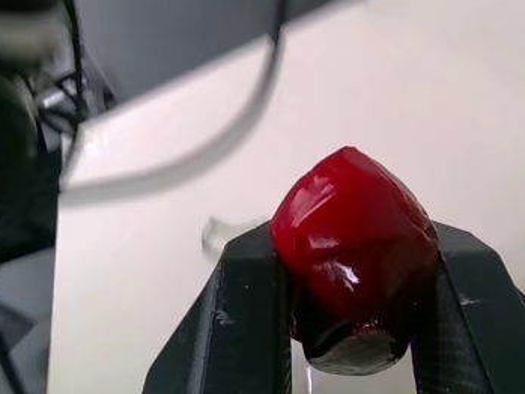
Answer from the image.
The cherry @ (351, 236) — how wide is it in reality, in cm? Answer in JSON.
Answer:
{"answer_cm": 2.0}
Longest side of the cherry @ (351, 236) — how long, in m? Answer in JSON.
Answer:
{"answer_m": 0.031}
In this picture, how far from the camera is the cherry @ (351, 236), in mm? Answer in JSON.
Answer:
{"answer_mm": 74}
